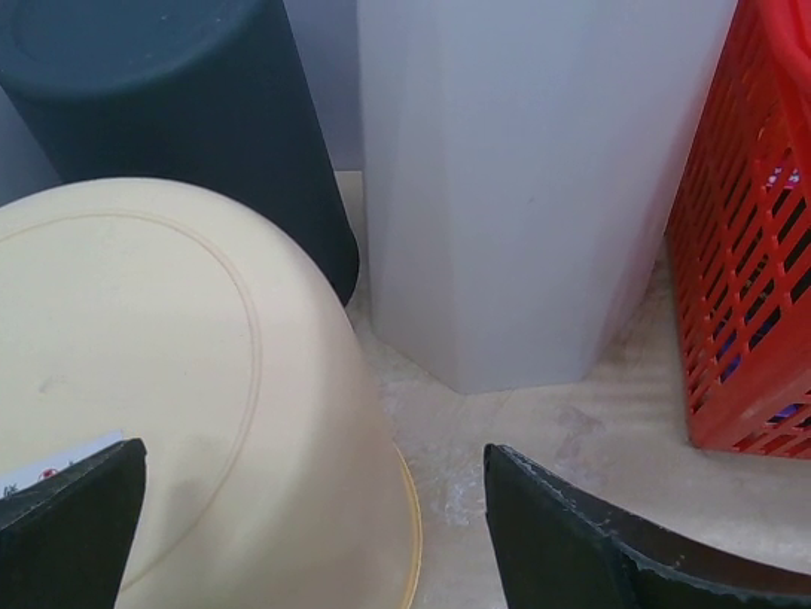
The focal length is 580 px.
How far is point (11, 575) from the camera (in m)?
0.09
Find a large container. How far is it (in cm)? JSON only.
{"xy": [531, 125], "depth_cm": 24.4}
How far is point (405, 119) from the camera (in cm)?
27.4
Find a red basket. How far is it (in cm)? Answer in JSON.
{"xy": [740, 222], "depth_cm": 29.7}
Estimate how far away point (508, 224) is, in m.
0.29
